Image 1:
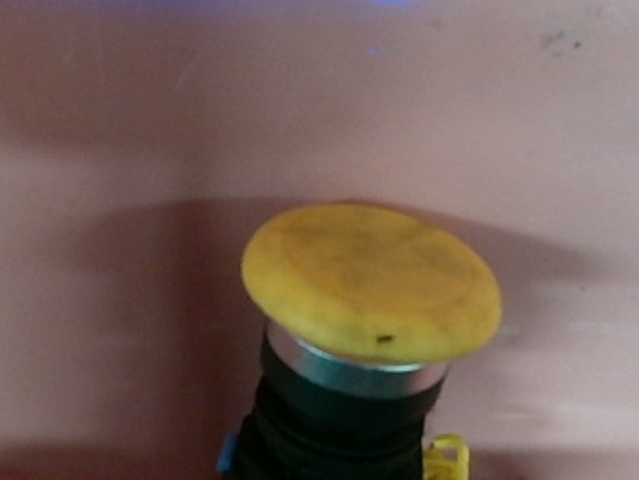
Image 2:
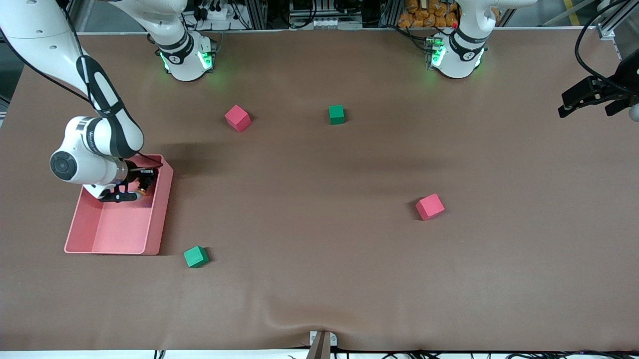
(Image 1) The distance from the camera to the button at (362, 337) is 10.0cm.
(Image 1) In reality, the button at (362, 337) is 3.9cm wide.
